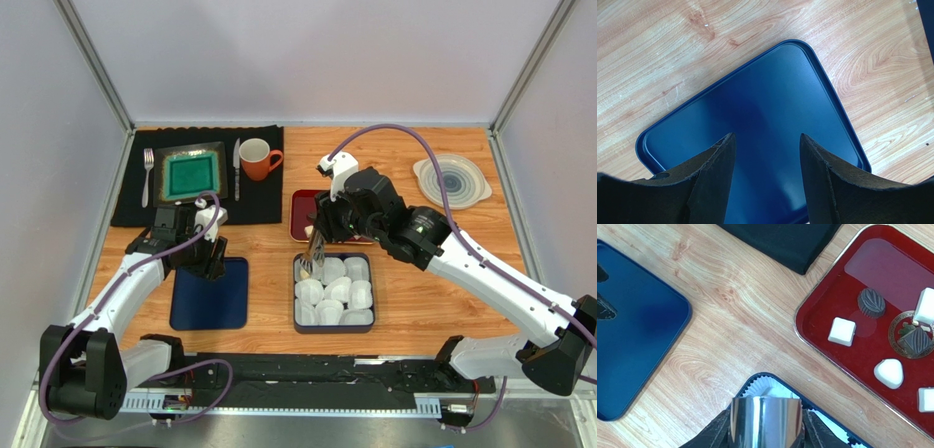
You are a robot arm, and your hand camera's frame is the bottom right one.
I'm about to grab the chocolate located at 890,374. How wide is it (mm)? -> 32 millimetres
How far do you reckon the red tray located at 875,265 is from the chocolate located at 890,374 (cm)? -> 13.1 centimetres
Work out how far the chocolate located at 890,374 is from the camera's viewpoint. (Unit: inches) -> 14.2 inches
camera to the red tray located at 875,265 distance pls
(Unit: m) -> 0.389 metres
